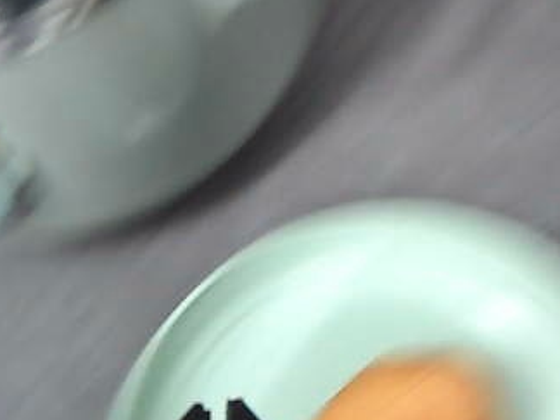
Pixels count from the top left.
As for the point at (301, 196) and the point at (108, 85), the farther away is the point at (301, 196).
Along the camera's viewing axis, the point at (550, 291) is 30.2 centimeters out.
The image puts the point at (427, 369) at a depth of 26.7 centimeters.
